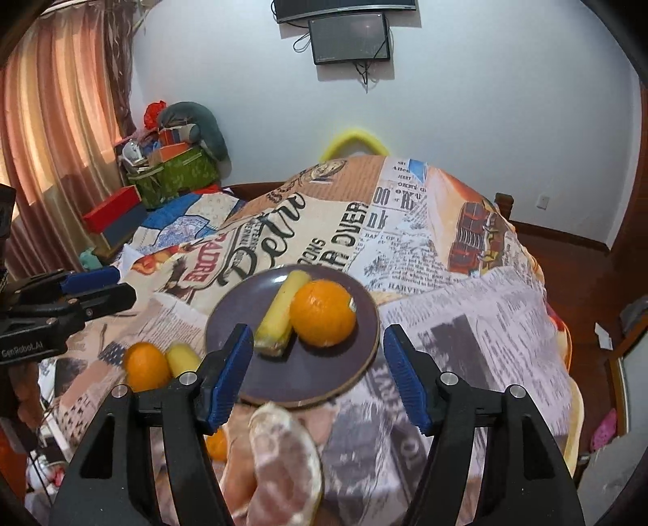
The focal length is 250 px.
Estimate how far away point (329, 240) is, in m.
0.43
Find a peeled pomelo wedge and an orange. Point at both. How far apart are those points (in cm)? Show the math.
Peeled pomelo wedge: pixel (280, 437), depth ≈ 16.1 cm
Orange: pixel (322, 309), depth ≈ 22.7 cm
Difference across the image ≈ 9.9 cm
Depth difference = 22.7 - 16.1 = 6.6 cm
Distance = √(difference across the image² + depth difference²) = √(9.9² + 6.6²) = 11.9 cm
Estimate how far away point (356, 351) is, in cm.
23.7
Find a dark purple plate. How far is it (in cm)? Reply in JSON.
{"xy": [309, 375], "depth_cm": 22.6}
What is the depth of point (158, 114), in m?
1.28
